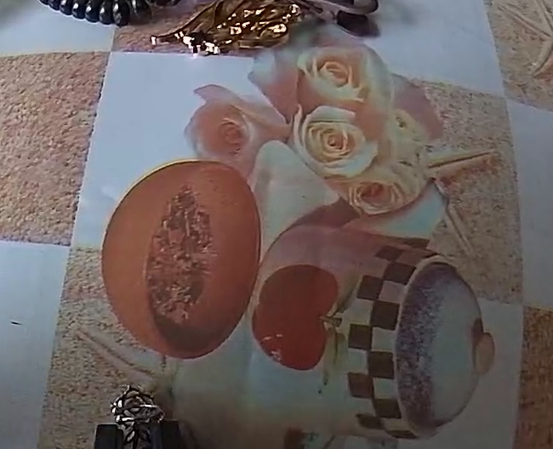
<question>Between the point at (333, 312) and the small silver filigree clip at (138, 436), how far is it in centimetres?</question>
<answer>5.8 centimeters.</answer>
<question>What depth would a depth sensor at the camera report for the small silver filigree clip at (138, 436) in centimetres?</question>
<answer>11.7 centimeters.</answer>
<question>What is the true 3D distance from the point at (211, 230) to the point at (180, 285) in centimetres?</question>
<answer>1.7 centimeters.</answer>
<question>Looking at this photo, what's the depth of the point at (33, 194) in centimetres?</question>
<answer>13.7 centimeters.</answer>
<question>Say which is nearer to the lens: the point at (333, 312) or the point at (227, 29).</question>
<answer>The point at (333, 312).</answer>
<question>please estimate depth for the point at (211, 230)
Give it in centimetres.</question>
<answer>13.7 centimeters.</answer>
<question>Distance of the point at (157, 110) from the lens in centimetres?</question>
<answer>14.8 centimeters.</answer>
